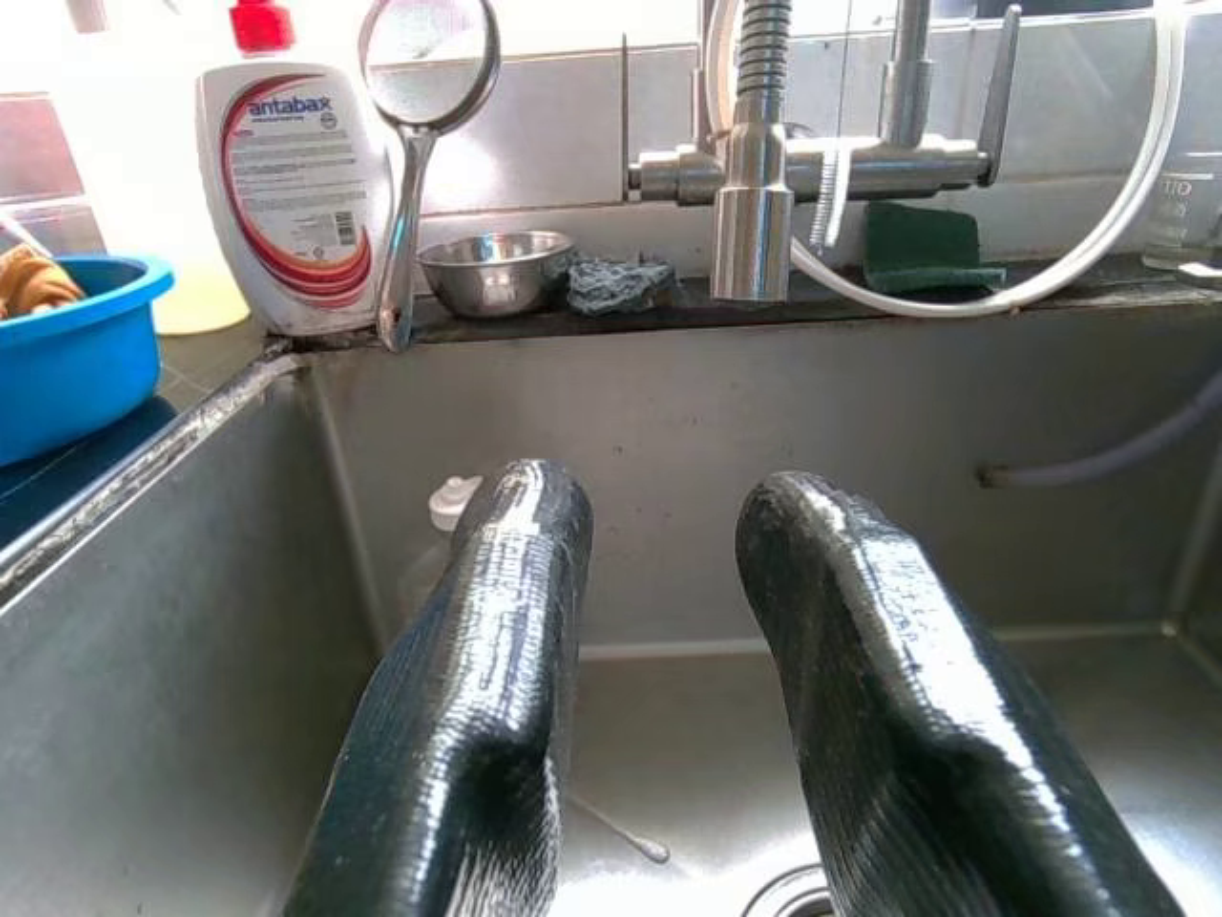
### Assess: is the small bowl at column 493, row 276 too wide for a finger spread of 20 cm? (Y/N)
N

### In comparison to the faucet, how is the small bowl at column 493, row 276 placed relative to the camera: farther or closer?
farther

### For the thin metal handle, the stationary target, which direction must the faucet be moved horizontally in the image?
left

